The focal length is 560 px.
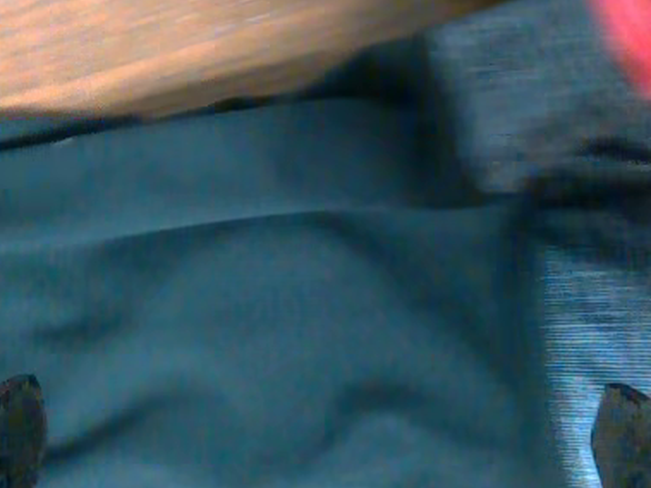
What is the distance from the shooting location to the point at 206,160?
20.0cm

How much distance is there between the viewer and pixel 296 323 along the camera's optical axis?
20.9 centimetres

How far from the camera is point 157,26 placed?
0.22 metres

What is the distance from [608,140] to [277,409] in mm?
148

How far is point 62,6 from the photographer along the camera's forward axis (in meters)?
0.23

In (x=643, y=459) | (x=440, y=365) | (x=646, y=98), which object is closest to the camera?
(x=643, y=459)

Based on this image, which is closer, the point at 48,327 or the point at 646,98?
the point at 646,98

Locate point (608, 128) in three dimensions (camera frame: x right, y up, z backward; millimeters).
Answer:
(64, 26, -125)

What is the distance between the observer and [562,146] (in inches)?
5.01

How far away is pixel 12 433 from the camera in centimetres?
8.5

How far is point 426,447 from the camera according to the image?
201mm

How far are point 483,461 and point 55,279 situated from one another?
180mm

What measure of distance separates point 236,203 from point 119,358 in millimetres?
83

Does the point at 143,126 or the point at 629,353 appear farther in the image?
the point at 143,126

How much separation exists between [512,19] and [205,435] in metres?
0.18

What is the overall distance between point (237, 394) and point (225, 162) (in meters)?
0.09

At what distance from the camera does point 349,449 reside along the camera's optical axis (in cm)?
20.6

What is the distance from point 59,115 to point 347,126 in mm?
132

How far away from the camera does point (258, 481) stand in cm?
21.6

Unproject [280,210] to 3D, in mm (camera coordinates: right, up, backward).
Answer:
(-15, 11, -189)

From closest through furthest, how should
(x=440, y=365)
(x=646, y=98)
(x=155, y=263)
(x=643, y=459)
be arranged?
(x=643, y=459) → (x=646, y=98) → (x=440, y=365) → (x=155, y=263)

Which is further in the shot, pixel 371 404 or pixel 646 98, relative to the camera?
pixel 371 404

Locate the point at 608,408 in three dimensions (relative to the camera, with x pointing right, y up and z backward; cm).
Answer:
(4.6, -2.6, -9.1)
